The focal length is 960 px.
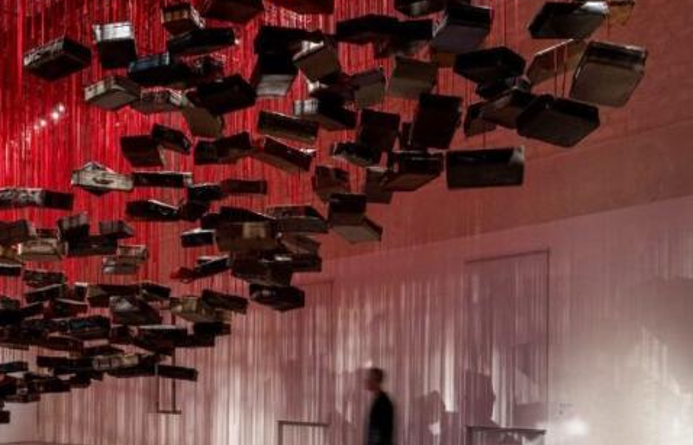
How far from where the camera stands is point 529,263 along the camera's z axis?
475 inches

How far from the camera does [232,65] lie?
1285 centimetres

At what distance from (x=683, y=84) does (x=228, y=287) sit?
8.28m

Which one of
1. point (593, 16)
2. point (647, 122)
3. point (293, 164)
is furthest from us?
point (647, 122)

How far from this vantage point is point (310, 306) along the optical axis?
15285mm

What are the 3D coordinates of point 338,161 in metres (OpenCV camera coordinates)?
(-0.12, -0.90, 14.26)

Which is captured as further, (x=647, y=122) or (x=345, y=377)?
(x=345, y=377)

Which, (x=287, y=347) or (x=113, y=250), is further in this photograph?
(x=287, y=347)

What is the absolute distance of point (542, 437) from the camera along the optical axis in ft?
38.3

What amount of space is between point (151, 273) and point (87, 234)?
9410 millimetres

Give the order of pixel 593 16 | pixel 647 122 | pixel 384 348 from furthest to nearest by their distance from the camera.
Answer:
pixel 384 348 → pixel 647 122 → pixel 593 16

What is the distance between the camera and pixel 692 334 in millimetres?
10236

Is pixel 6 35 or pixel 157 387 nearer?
pixel 6 35

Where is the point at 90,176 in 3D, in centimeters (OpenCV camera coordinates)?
(-229, -42, 844)

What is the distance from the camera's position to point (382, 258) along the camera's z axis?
14.2 m

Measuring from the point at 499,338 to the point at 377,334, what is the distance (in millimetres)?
2339

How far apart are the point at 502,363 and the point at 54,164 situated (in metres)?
6.00

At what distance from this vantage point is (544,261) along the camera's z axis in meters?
11.9

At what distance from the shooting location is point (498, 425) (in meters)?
12.1

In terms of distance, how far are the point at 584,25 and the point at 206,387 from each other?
12.9 metres

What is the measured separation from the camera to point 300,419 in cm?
1523

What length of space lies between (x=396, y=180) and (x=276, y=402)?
8.87 m

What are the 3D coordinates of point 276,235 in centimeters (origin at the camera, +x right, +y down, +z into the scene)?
(-65, 12, 878)
